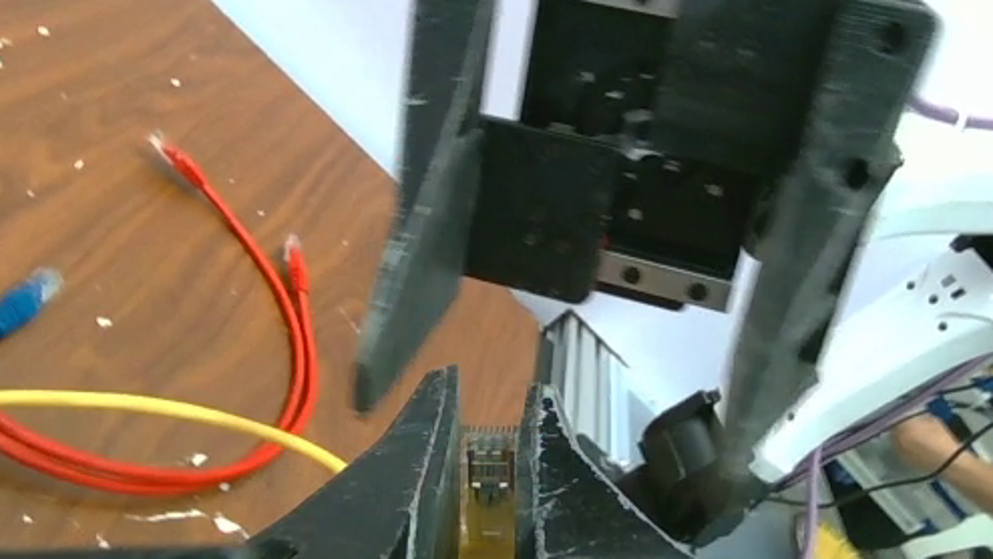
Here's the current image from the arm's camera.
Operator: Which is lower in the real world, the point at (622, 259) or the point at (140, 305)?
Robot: the point at (140, 305)
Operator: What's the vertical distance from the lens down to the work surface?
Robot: around 31.0cm
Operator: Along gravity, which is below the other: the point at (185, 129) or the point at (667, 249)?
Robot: the point at (185, 129)
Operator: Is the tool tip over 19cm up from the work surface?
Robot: yes
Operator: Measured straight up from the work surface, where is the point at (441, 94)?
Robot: around 25.1cm
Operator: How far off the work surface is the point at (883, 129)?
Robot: around 32.4cm
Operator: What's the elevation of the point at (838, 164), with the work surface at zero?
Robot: around 31.2cm
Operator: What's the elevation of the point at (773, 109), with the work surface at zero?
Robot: around 30.8cm
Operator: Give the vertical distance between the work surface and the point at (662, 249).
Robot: around 25.8cm
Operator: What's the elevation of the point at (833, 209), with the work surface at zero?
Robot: around 30.5cm
